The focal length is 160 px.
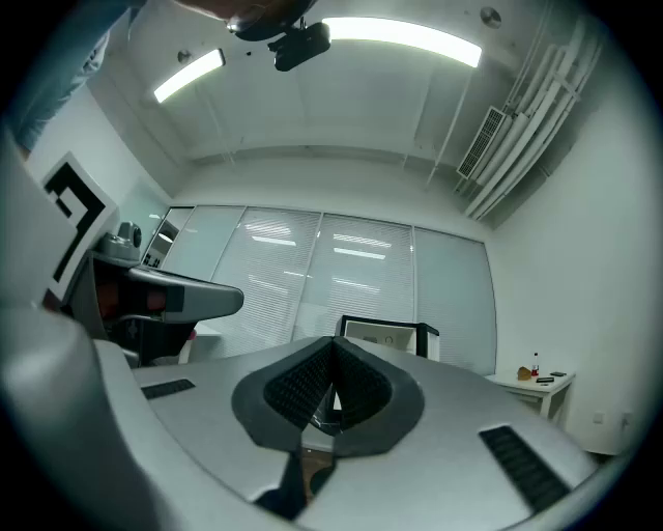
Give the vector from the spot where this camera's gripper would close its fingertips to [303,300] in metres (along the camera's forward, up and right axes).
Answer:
(1.321, -0.324, -0.287)

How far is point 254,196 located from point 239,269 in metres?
1.07

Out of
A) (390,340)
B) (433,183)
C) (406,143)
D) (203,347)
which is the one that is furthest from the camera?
(433,183)

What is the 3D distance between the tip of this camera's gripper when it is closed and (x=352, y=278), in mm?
1412

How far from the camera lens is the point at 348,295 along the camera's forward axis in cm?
143.8

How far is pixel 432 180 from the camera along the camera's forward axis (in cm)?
201.1

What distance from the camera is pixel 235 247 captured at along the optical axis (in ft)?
5.45

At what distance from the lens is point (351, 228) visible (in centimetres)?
171.9

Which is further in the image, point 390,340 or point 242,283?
point 242,283

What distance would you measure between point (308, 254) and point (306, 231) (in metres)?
0.28

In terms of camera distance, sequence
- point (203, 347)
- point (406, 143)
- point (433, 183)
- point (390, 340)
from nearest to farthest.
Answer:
point (390, 340) < point (203, 347) < point (406, 143) < point (433, 183)

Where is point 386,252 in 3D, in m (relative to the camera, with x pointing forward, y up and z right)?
(1.597, 0.082, 0.558)

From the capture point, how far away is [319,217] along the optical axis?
1.78 m

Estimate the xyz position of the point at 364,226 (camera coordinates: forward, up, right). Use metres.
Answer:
(1.728, 0.383, 0.340)

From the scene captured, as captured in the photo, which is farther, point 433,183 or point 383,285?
point 433,183

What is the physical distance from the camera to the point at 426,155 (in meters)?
1.72

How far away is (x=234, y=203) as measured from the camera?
190.6cm

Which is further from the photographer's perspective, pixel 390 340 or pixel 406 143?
pixel 406 143

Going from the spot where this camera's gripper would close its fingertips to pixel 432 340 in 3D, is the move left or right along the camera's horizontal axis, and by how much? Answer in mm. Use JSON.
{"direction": "right", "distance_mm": 616}

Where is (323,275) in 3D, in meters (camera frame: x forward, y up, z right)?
(1.519, -0.148, -0.102)

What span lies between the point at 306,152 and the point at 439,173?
7.083ft

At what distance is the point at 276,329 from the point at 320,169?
216.8 centimetres

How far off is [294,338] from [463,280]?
186.1cm

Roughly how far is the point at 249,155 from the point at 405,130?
2.58 metres

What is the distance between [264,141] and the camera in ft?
6.36

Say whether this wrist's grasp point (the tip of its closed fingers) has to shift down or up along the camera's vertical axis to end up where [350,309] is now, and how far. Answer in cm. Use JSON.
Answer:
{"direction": "down", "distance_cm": 39.8}

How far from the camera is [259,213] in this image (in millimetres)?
1844
